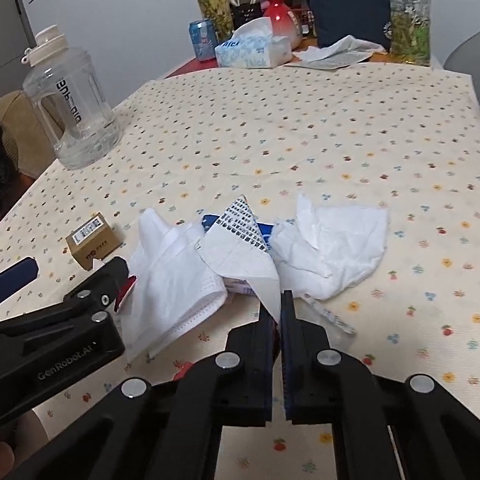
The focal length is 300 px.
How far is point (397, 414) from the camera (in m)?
0.064
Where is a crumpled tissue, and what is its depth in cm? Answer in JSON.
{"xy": [331, 243], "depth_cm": 19.8}
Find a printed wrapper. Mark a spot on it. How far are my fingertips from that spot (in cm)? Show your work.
Where the fingertips would meet: at (274, 305), depth ≈ 12.9 cm
Printed wrapper: at (240, 239), depth ≈ 12.9 cm
Forward = object depth − fingertip depth = 12.9 − 12.9 = 0.0 cm
Right of the fingertips ≈ -1.5 cm
Down from the fingertips ≈ -2.9 cm
Distance = √(forward² + right² + down²) = √(0.0² + (-1.5)² + (-2.9)²) = 3.3 cm
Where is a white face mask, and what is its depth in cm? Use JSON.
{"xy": [168, 283], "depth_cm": 17.8}
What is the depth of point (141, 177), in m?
0.339
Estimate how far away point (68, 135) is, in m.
0.363
